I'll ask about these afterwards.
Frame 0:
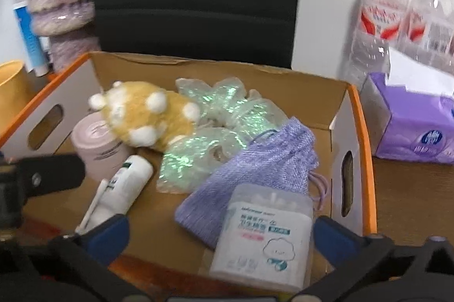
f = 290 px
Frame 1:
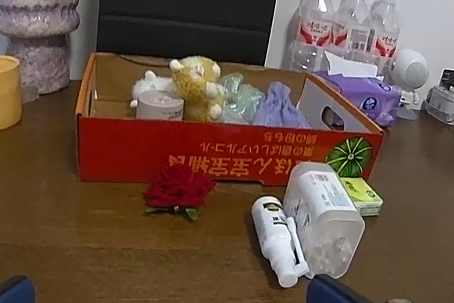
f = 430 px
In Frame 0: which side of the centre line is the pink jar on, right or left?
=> left
